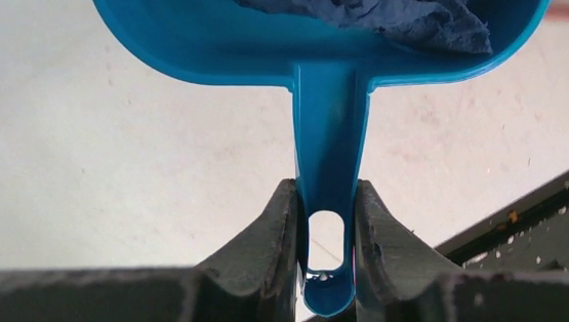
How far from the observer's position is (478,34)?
0.112 metres

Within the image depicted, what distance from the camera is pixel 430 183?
14.92 inches

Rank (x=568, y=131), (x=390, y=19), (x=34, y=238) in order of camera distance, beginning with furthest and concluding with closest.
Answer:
1. (x=34, y=238)
2. (x=568, y=131)
3. (x=390, y=19)

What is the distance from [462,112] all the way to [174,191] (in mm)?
258

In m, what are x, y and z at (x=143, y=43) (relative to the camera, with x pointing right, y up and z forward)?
(-0.035, 0.029, 0.112)

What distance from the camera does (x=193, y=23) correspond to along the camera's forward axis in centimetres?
12.4

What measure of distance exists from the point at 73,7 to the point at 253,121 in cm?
17.1

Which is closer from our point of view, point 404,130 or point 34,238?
point 404,130

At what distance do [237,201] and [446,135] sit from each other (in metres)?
0.191

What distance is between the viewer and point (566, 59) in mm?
350

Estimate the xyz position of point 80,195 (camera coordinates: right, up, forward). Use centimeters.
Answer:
(-17.3, -2.8, 40.1)

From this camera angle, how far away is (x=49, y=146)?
1.295 feet

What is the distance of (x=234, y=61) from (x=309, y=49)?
0.85 inches

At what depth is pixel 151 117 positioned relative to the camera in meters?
0.384

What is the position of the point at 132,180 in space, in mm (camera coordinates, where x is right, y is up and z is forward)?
(-128, -16, 396)

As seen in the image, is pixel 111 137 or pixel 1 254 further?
pixel 1 254

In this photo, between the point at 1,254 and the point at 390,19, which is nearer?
the point at 390,19

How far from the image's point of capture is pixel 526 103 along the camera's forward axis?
360mm

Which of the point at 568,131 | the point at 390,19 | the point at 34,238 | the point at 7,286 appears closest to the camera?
the point at 7,286

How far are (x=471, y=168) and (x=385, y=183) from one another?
0.077 m

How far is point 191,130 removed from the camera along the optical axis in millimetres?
384

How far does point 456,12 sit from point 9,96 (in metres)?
0.389

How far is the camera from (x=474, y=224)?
38.4cm
